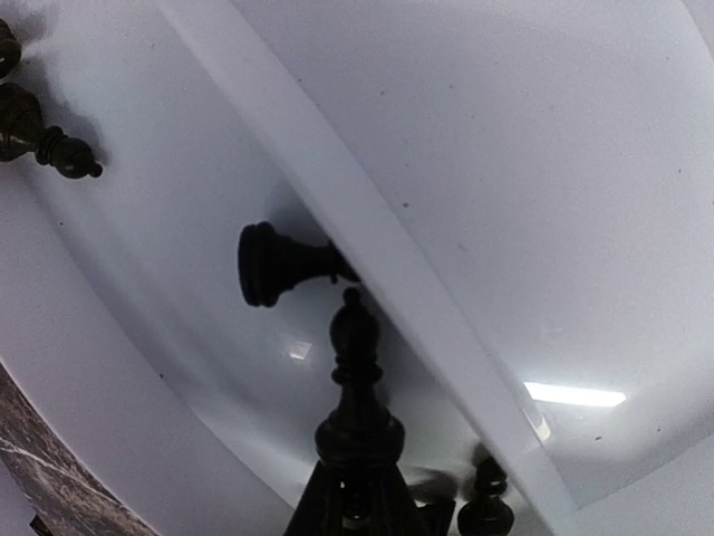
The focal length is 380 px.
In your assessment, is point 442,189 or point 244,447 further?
point 244,447

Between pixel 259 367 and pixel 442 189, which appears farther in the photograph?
pixel 259 367

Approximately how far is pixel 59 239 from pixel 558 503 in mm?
164

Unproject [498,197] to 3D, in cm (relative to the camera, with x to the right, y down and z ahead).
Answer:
(2.7, -1.3, 6.5)

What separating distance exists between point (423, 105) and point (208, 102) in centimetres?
4.2

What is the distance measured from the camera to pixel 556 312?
7.0 centimetres

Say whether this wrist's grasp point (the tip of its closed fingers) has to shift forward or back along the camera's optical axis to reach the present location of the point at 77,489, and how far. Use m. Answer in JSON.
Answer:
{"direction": "forward", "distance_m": 0.061}

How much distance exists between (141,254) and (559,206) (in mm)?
92

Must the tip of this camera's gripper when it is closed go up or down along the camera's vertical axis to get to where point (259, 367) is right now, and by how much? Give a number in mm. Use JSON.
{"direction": "up", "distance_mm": 31}

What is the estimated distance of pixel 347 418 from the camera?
79 mm

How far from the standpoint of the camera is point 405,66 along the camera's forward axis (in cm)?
6.0

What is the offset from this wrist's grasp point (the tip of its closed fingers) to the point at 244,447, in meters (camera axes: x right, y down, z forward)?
(-0.032, -0.004, 0.006)

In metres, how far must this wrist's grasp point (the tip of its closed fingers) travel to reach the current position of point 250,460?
0.032

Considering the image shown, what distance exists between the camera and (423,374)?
0.265 ft

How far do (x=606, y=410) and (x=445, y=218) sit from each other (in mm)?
65

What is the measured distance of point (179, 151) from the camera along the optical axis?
0.239ft

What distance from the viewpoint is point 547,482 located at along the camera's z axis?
0.087m

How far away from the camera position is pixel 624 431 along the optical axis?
0.077 meters

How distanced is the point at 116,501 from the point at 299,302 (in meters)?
0.166

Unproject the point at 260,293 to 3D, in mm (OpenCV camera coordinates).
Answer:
(-15, 4, 66)

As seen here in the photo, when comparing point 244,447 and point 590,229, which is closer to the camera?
point 590,229

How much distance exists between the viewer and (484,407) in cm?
8.1

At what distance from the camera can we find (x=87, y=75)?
0.070 meters

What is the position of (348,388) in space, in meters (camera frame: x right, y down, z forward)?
(0.000, 0.025, 0.079)

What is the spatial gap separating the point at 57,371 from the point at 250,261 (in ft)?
0.186
